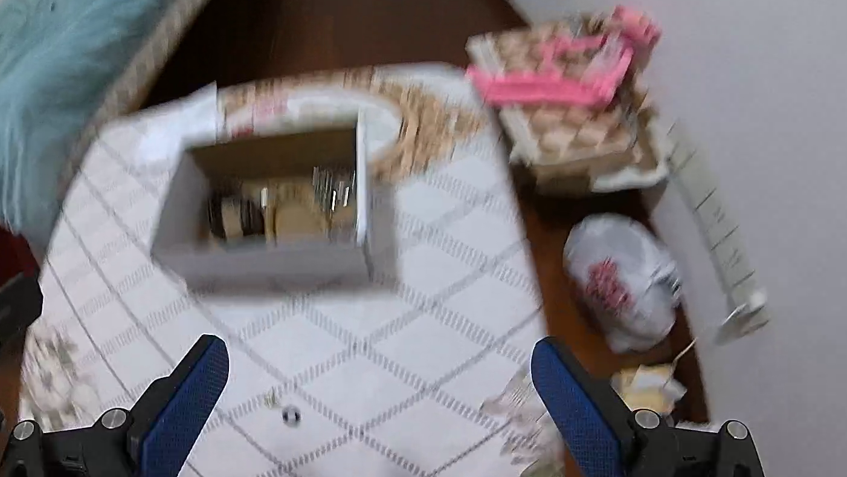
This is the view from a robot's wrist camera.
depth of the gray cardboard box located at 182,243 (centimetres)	31.2
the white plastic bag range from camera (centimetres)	55.1
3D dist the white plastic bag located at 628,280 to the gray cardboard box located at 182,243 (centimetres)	67.3
